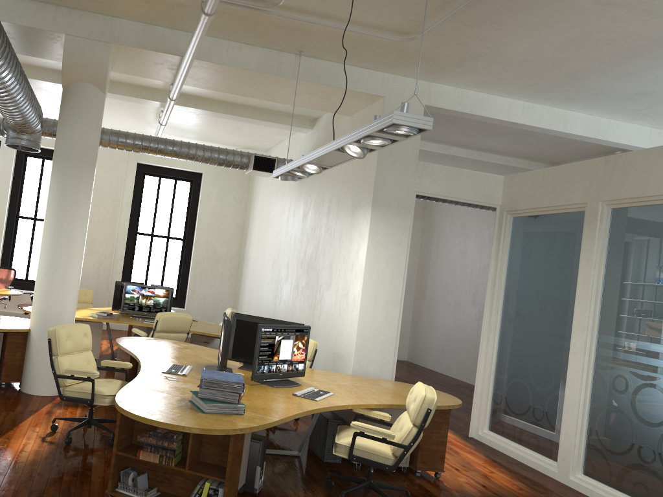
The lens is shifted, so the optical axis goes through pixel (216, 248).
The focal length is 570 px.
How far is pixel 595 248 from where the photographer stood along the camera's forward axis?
5935mm

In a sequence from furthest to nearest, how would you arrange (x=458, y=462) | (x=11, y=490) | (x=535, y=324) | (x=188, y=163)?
(x=188, y=163) > (x=535, y=324) > (x=458, y=462) > (x=11, y=490)

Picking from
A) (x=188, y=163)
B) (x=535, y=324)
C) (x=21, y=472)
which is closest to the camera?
(x=21, y=472)

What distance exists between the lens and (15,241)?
43.5 feet

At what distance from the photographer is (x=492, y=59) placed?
6380mm

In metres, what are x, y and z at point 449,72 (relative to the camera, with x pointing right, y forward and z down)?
(2.80, 6.93, -2.12)

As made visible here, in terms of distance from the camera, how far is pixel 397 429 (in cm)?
463

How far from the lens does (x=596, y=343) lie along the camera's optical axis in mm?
5847

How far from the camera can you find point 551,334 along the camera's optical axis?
21.2ft

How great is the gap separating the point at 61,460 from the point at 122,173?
30.1ft

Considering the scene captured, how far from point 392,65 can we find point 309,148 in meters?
3.04

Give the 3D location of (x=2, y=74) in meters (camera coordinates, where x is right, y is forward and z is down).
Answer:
(-2.17, 5.83, -1.77)

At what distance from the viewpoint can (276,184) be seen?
11.6 m

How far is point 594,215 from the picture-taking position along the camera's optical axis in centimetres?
599

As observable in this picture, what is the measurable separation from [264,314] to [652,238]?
6747mm

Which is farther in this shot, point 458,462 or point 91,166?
point 91,166

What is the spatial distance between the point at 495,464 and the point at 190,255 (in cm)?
872

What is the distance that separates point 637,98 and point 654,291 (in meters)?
2.94

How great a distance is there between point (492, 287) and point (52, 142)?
9.74 meters

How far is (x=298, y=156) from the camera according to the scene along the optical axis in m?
10.4

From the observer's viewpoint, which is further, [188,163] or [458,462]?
[188,163]

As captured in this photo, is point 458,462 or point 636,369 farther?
point 458,462

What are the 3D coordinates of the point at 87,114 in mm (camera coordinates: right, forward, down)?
(-1530, 6808, -1585)
